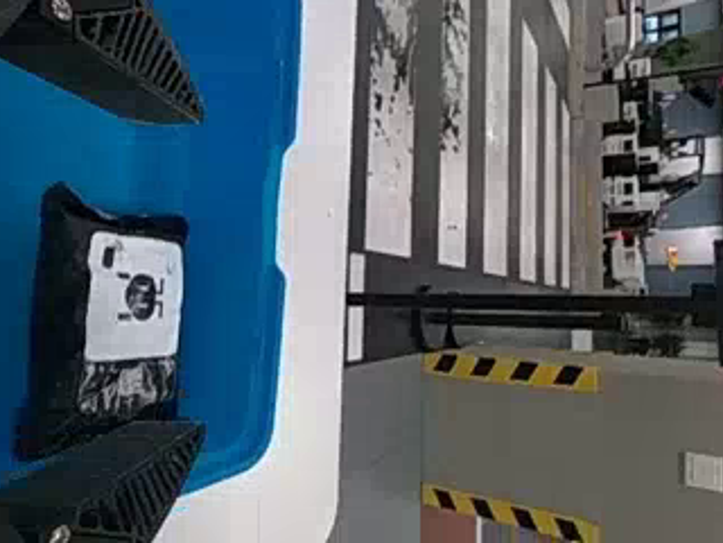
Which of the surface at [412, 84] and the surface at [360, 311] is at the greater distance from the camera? The surface at [412, 84].
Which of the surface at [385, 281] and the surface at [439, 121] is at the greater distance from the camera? The surface at [439, 121].
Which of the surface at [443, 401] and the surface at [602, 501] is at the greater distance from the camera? The surface at [443, 401].
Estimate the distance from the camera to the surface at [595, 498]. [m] Around 1.94 m.
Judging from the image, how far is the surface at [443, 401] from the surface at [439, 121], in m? Around 1.43 m.
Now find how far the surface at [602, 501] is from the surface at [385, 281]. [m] Around 1.25 m.
